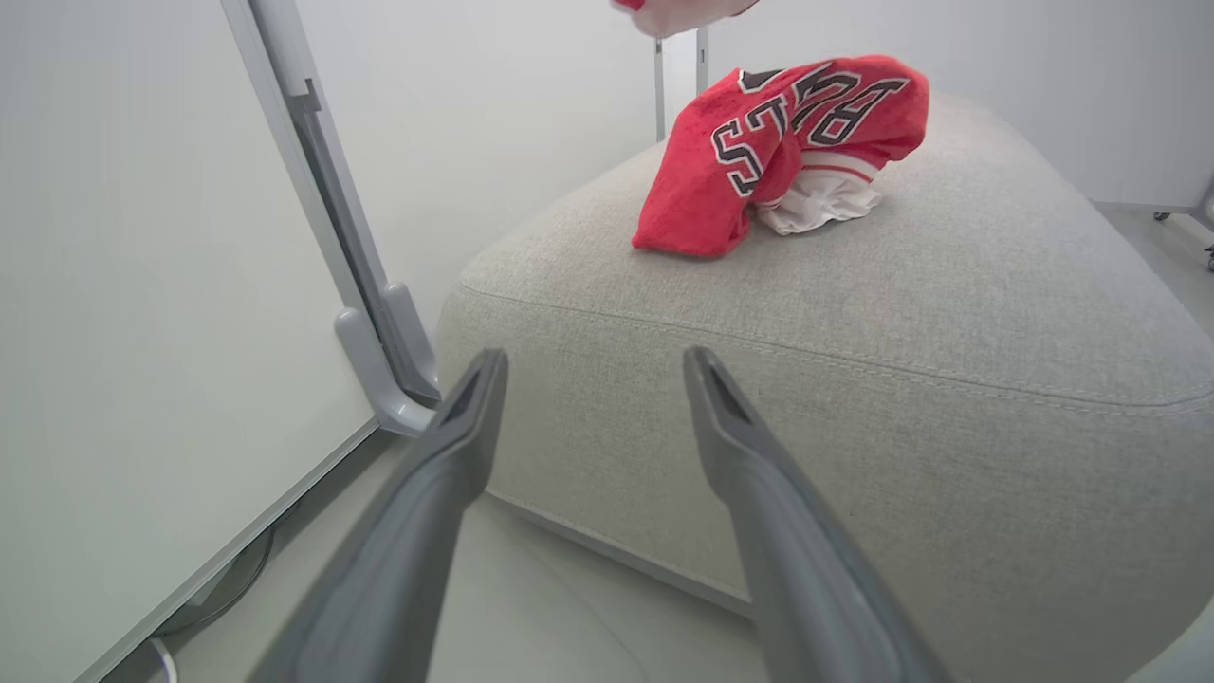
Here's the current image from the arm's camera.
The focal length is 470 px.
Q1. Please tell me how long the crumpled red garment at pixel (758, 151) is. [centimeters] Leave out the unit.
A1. 18.7

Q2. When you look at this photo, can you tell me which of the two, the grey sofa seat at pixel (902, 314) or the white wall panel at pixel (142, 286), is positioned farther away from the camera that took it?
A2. white wall panel

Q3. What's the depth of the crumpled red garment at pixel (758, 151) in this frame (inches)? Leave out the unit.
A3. 11.6

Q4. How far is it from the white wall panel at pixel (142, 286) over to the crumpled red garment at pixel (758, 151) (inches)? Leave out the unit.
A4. 21.0

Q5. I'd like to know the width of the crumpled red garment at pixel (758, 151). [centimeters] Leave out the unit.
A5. 10.8

